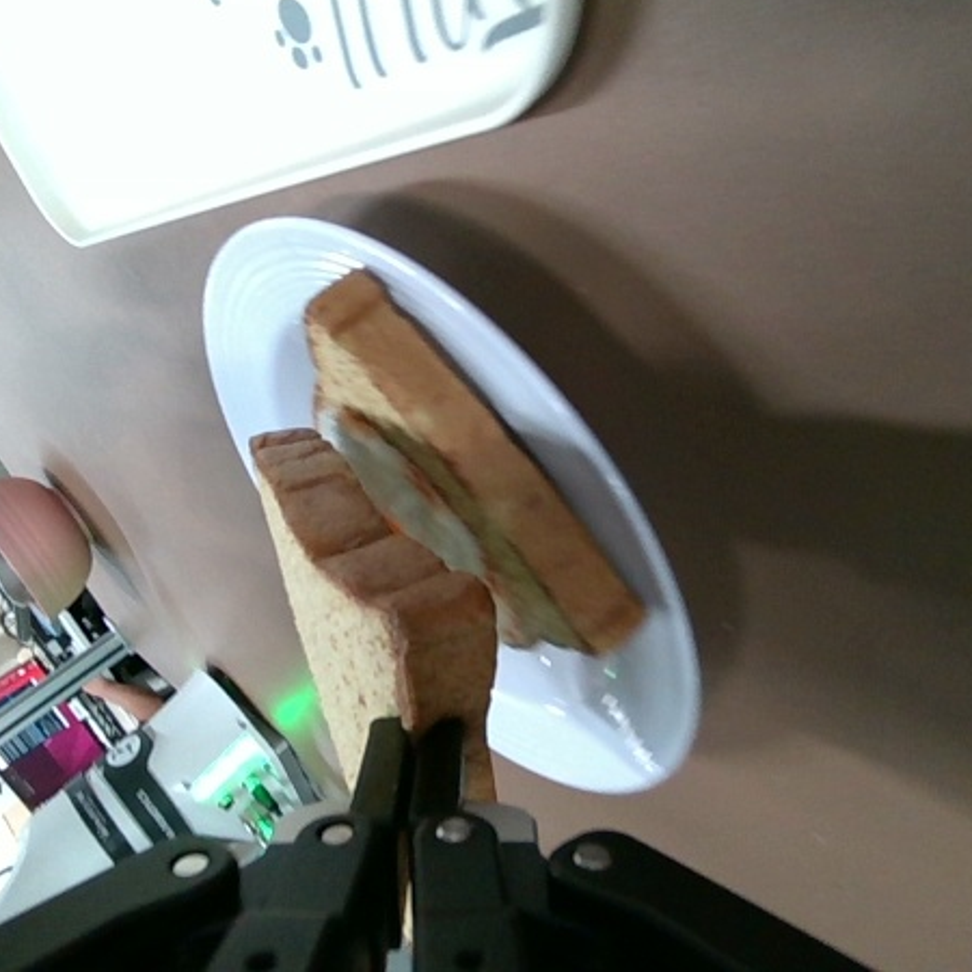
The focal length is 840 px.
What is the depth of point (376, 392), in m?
0.208
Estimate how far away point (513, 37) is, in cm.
18.0
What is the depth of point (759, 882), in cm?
31.6
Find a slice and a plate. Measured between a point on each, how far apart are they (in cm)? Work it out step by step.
Slice: pixel (562, 595), depth ≈ 20.2 cm
Plate: pixel (610, 722), depth ≈ 25.9 cm
Difference in the image plane ≈ 5.3 cm
Depth difference = 25.9 - 20.2 = 5.7 cm
Straight-line distance = √(difference in the image plane² + depth difference²) = √(5.3² + 5.7²) = 7.8 cm
